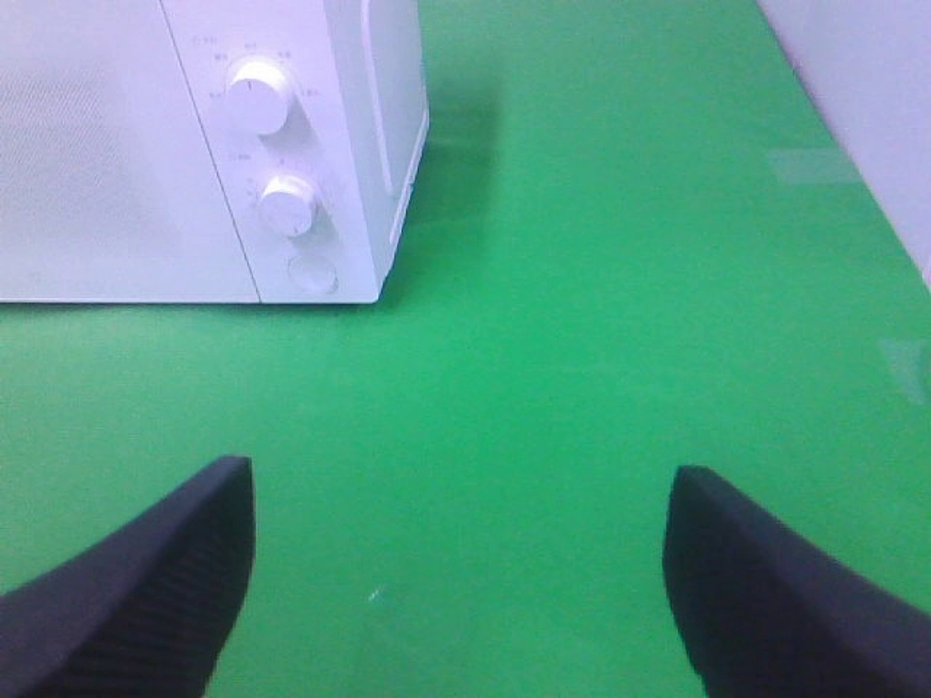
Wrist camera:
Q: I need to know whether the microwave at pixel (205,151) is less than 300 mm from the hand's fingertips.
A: No.
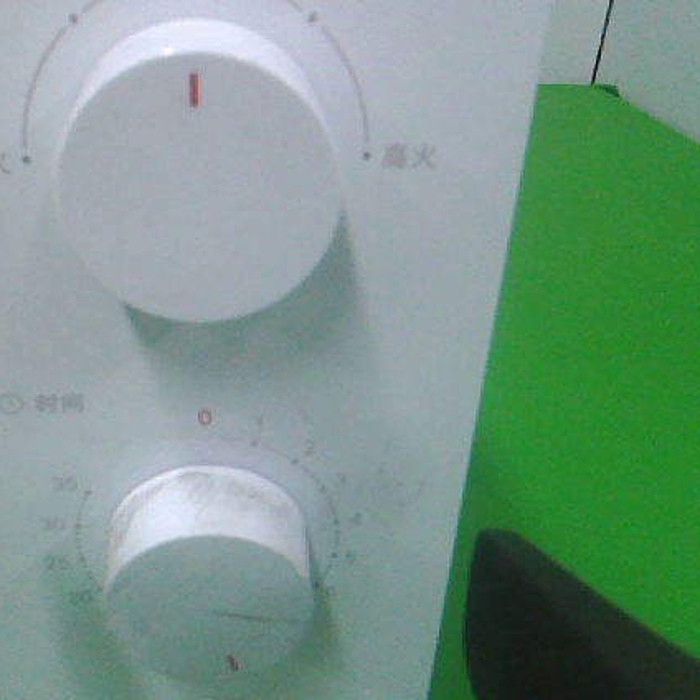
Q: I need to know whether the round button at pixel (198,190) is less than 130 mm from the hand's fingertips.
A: Yes.
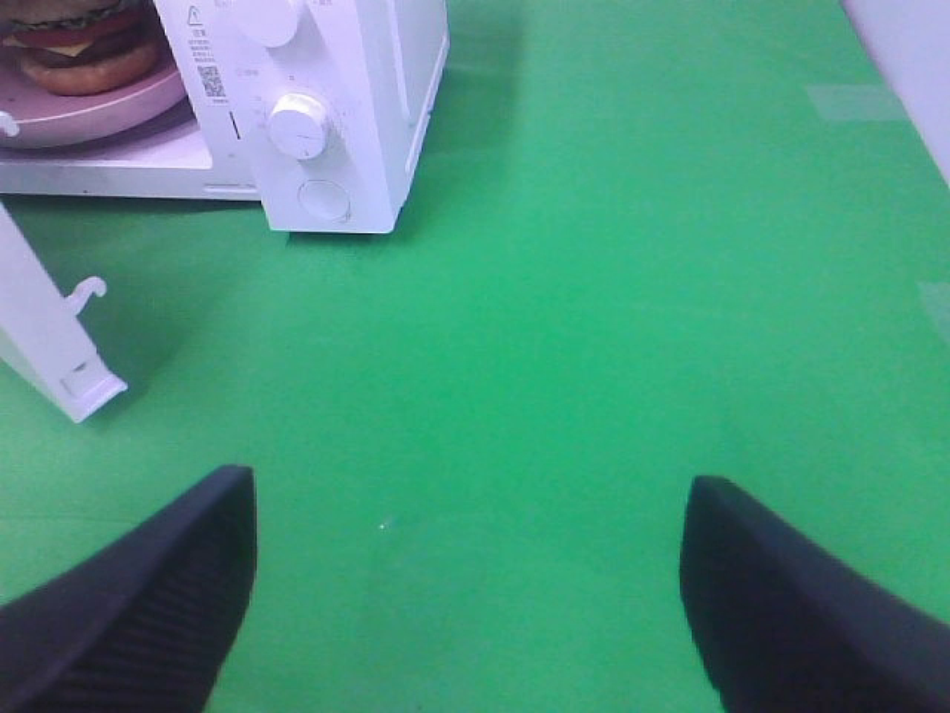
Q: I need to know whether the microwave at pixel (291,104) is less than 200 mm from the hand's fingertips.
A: No.
